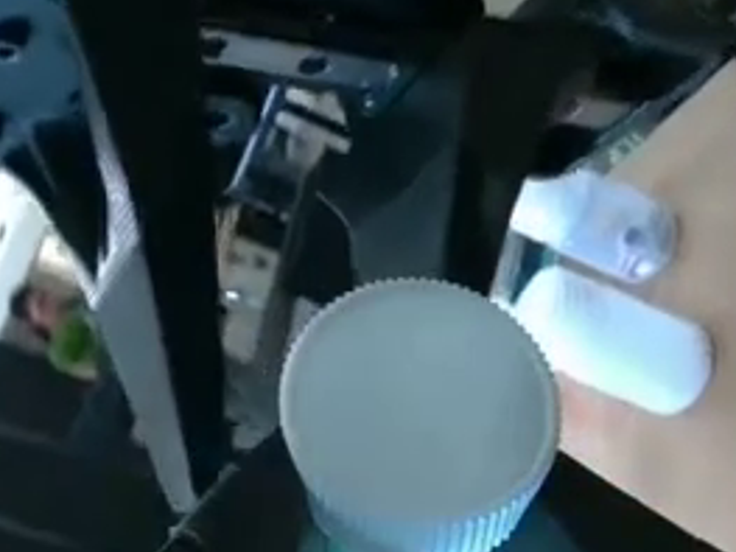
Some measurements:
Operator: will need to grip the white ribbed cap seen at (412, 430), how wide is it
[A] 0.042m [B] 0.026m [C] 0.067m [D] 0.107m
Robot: [B] 0.026m
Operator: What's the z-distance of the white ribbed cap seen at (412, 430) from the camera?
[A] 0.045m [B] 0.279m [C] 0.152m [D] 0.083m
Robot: [D] 0.083m
